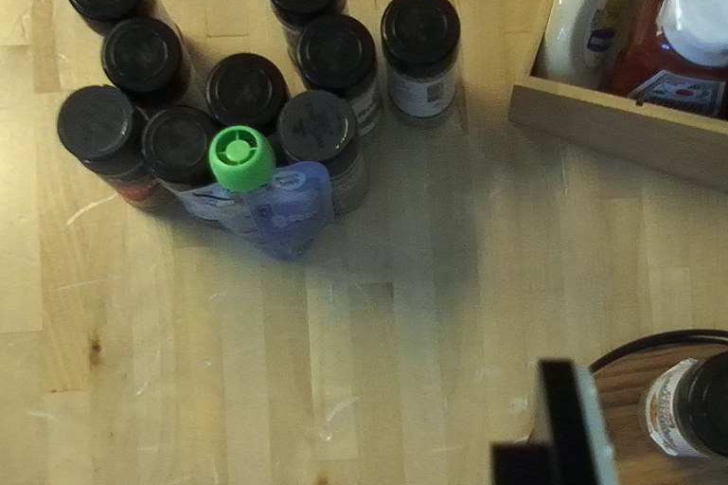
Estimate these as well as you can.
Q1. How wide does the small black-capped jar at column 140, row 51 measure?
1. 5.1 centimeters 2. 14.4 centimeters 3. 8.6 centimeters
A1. 1. 5.1 centimeters

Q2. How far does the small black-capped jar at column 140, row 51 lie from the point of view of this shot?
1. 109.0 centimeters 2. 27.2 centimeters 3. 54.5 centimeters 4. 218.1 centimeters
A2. 3. 54.5 centimeters

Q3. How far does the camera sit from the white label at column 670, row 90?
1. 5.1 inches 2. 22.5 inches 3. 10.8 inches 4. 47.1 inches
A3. 2. 22.5 inches

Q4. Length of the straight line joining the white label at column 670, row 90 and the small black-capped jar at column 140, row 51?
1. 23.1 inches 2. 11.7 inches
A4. 2. 11.7 inches

